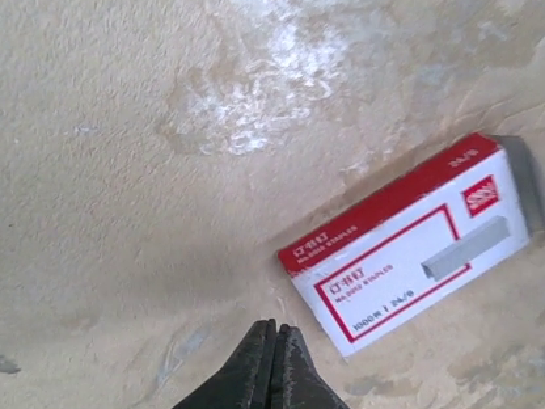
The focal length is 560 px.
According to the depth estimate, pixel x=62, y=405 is 7 in from the camera.
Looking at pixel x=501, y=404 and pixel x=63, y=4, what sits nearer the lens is pixel x=63, y=4.
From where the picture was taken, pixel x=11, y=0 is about 5 in away.
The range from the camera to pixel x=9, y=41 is 5 in.
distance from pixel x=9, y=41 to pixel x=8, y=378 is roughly 4 in
